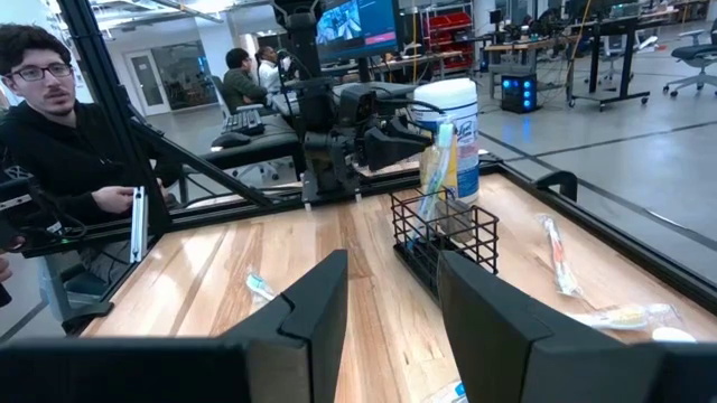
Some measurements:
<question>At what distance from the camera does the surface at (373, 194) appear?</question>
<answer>Somewhere near 77.2 cm.</answer>
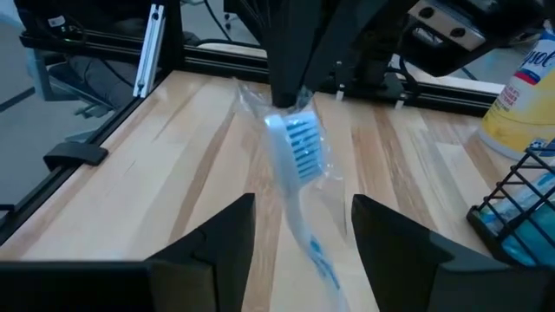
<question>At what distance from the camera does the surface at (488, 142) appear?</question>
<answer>Somewhere near 43.7 cm.</answer>
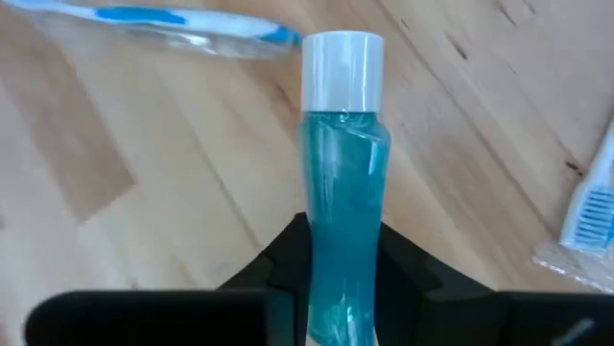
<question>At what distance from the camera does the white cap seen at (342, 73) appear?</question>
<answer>Somewhere near 7.4 cm.</answer>
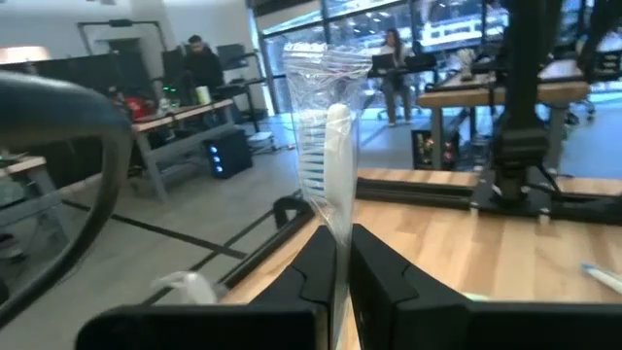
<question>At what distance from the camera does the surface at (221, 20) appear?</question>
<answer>Somewhere near 489.6 cm.</answer>
